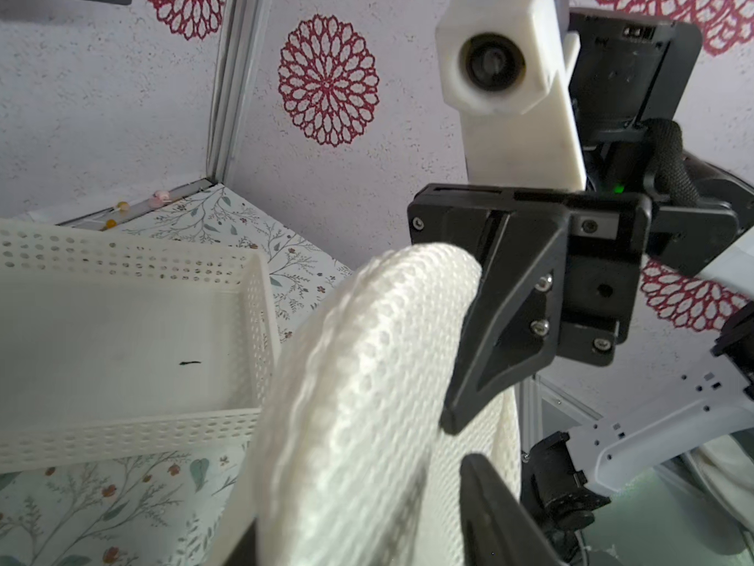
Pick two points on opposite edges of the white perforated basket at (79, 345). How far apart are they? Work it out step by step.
Actual size ≈ 26.9 cm
Opposite edges: (86, 230), (86, 461)
Size in the image = 461 - 230 = 231 px
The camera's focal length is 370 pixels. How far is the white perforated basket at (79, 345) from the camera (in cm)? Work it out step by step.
Depth = focal length * actual size / size in the image = 370 * 26.9 / 231 = 43.1 cm
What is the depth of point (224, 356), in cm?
50.3
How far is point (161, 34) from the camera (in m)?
0.56
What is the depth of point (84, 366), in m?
0.42
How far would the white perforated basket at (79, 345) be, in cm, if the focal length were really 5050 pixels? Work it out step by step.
Depth = focal length * actual size / size in the image = 5050 * 26.9 / 231 = 588.1 cm
